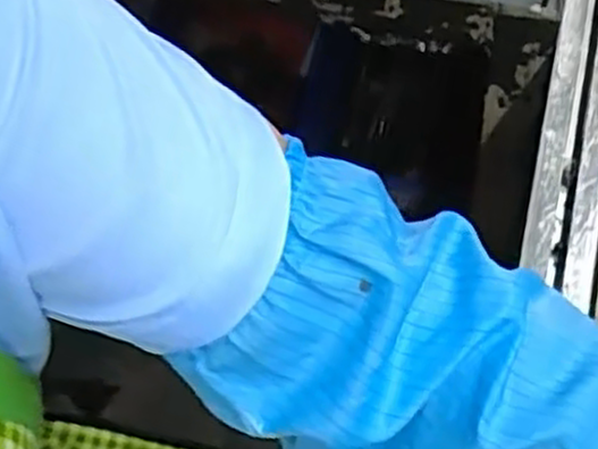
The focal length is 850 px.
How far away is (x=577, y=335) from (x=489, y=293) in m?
0.042

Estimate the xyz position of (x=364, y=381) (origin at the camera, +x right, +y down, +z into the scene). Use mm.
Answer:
(22, 51, 275)

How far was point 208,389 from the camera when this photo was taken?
0.298 metres

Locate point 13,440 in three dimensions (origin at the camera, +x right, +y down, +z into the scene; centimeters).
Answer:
(-8.9, 6.9, 28.3)

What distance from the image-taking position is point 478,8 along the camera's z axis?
499 millimetres

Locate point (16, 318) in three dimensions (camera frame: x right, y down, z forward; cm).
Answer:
(-8.8, 3.0, 28.4)

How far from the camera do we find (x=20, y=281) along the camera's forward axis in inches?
10.27

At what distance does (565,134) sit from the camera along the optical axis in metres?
0.476

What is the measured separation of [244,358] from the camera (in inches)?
11.22

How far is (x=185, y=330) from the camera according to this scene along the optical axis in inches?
10.77

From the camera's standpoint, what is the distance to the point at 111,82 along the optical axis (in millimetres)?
249

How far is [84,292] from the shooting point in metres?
0.260

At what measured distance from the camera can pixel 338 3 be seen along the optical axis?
533 millimetres
